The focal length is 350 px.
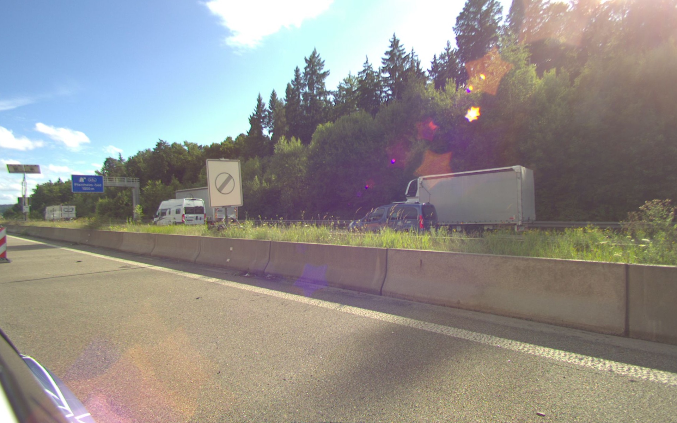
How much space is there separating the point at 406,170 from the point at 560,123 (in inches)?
446

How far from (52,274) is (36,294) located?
315 centimetres

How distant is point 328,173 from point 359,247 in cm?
2717

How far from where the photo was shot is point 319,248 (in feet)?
25.5

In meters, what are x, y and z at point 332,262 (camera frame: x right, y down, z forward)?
(-0.02, 1.09, 7.52)

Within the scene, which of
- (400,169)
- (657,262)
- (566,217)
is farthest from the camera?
(400,169)

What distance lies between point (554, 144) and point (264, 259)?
21.3m

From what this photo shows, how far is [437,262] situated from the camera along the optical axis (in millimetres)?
5940

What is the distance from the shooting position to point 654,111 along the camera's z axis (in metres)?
19.0

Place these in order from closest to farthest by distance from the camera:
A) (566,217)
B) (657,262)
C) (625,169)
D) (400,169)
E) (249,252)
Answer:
(657,262) < (249,252) < (566,217) < (625,169) < (400,169)

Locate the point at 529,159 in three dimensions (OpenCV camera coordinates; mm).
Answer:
(13156, -3342, 23633)

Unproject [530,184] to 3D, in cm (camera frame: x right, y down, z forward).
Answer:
(856, -109, 1525)

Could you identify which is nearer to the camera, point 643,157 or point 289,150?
point 643,157

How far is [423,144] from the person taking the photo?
2746 cm

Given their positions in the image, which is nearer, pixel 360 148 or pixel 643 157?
pixel 643 157

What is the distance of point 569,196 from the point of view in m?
14.3

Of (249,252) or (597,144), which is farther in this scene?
(597,144)

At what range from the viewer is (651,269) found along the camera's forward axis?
420 centimetres

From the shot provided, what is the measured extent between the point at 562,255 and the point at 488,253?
1.05 metres

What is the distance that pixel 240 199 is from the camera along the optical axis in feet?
41.3

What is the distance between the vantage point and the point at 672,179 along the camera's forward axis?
19.7m

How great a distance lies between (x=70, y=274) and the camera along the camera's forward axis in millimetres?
9291

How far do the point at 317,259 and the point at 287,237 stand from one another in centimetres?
149
